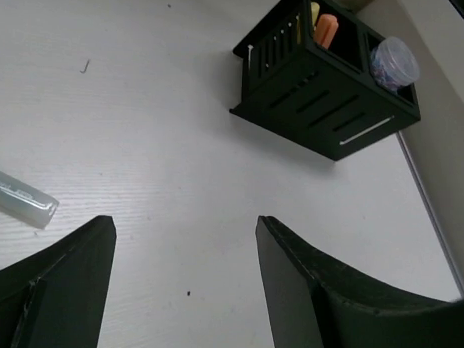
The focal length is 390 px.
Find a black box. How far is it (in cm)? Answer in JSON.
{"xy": [315, 95], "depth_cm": 43.7}
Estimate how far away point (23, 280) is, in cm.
8.5
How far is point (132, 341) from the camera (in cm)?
31.9
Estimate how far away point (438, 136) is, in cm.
68.8
